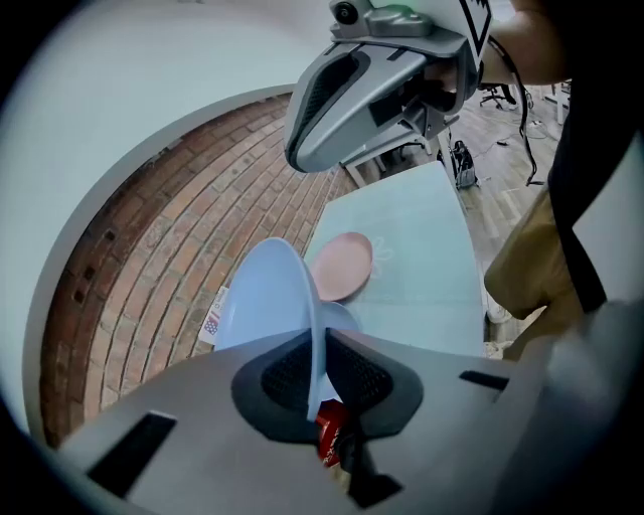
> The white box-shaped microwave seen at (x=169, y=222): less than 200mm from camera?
I can't find the white box-shaped microwave in this picture.
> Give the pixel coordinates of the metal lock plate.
I don't see the metal lock plate anywhere in the frame.
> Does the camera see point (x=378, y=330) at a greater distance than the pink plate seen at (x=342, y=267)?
no
